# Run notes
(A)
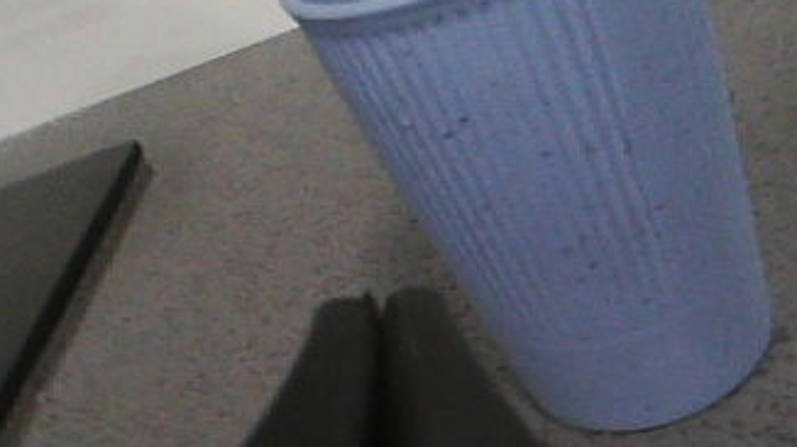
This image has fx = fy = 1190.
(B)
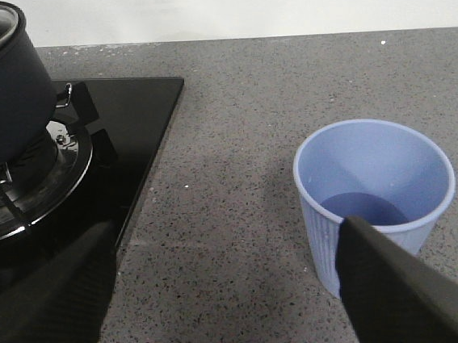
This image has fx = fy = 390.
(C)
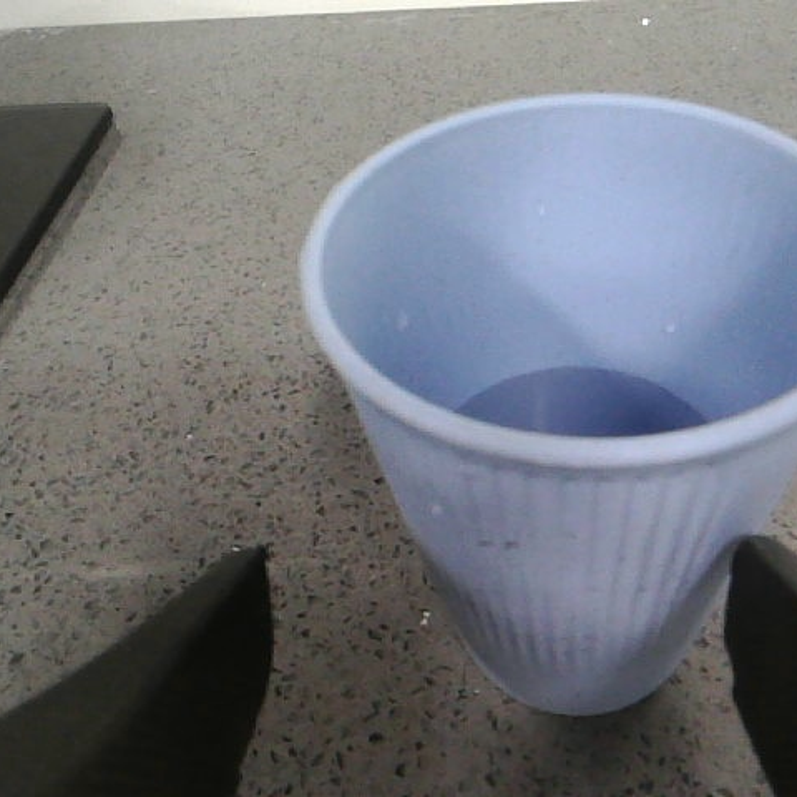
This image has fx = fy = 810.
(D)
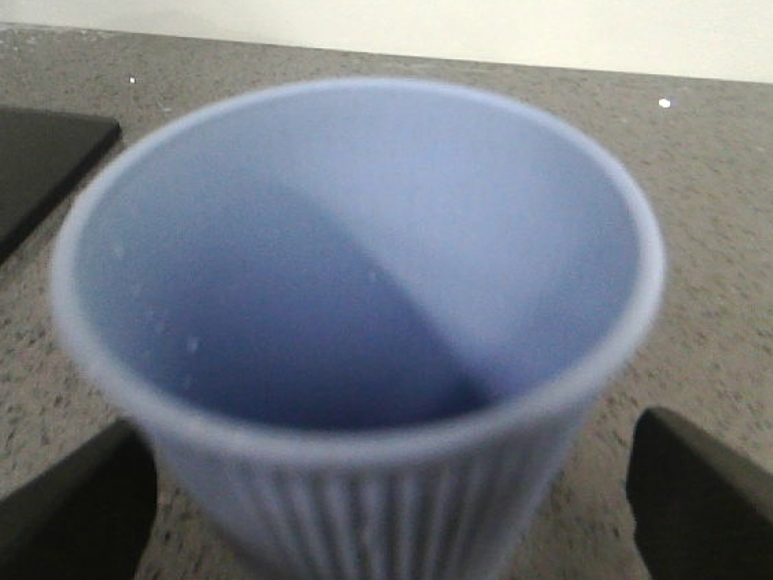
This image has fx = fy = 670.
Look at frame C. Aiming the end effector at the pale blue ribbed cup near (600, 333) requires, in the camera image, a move up.
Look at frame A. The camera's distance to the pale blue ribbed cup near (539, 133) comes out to 20.5 centimetres.
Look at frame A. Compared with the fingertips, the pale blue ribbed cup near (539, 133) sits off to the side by 2.7 centimetres right.
